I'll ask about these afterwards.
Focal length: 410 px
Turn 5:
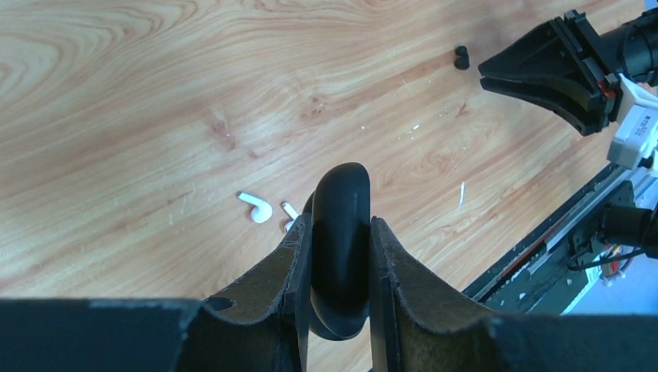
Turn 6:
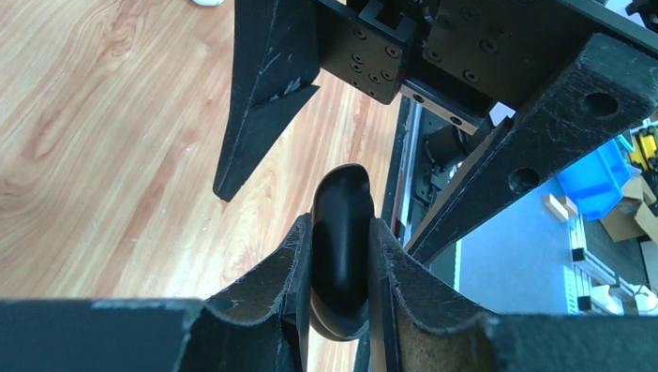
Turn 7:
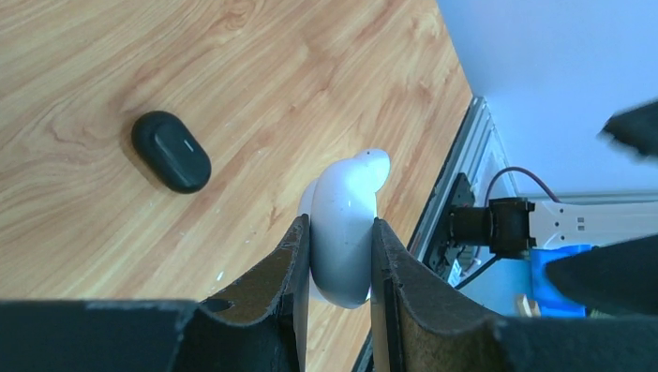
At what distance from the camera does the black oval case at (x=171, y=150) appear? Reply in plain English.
The distance between the lens and the black oval case at (x=171, y=150) is 29.3 cm.
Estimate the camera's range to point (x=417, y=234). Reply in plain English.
The distance from the camera to point (x=417, y=234) is 59.2 cm.
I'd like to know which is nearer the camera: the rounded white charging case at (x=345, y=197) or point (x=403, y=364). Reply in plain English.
Between the rounded white charging case at (x=345, y=197) and point (x=403, y=364), the one more in the foreground is point (x=403, y=364).
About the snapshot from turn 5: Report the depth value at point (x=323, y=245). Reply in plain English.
Point (x=323, y=245) sits 14.3 cm from the camera.
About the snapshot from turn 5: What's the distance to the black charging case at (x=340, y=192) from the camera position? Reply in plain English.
The black charging case at (x=340, y=192) lies at roughly 14.9 cm from the camera.
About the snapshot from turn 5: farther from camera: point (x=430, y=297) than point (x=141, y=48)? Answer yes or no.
No
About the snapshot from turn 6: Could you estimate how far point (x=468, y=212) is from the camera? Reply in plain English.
The distance from the camera to point (x=468, y=212) is 13.5 cm.
